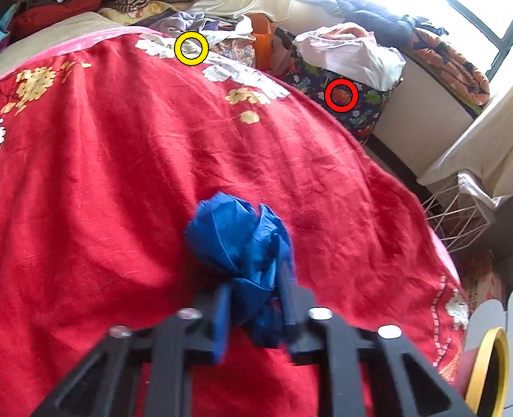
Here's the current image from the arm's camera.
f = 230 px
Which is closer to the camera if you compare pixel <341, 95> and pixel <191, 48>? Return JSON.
{"result": "pixel <191, 48>"}
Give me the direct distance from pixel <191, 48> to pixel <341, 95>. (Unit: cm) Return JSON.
{"result_cm": 72}
